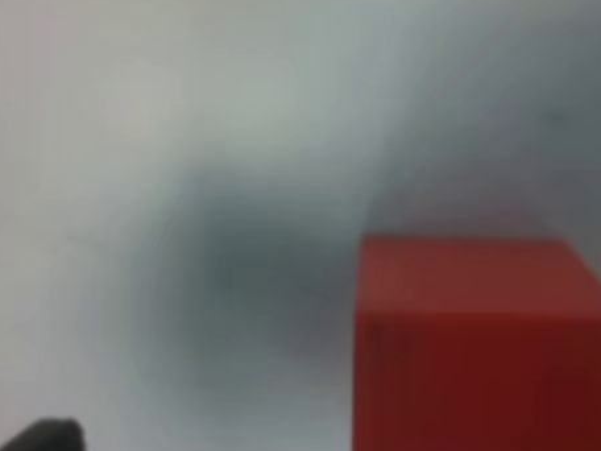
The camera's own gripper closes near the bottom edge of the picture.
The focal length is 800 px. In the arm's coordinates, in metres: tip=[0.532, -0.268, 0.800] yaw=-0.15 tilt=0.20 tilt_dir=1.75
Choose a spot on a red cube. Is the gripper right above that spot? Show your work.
Red cube: pixel (490, 342)
Where the gripper would land: (371, 445)
Offset right in the picture ≈ 0.017 m
Offset up in the picture ≈ 0.017 m
Picture right, in the arm's axes = (cos(yaw), sin(yaw)) = (cos(-0.15), sin(-0.15)) = (0.989, -0.149)
Picture up, in the arm's axes = (-sin(yaw), cos(yaw)) = (0.149, 0.989)
Move = offset right × picture right + offset up × picture up = 0.017 × (0.989, -0.149) + 0.017 × (0.149, 0.989) = (0.019, 0.014) m
Target = tip + move = (0.532, -0.268) + (0.019, 0.014) = (0.551, -0.254) m
Distance to move = √(0.019² + 0.014²) = 0.024 m
Lined up (within 0.02 m)? 0.024 ≥ 0.02, so no
